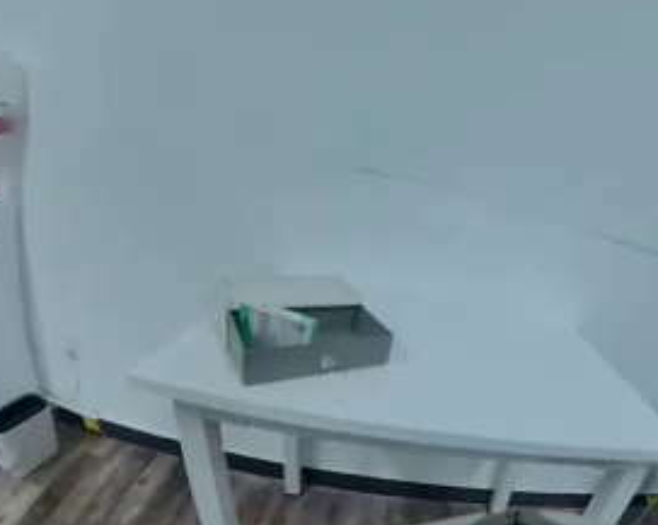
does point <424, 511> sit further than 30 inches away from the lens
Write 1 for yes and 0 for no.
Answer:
1
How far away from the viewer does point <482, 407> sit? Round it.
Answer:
19 inches
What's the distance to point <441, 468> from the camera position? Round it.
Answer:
42 inches
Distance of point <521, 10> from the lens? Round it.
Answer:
32 inches
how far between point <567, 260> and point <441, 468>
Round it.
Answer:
32 inches
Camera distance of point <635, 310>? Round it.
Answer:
33 inches
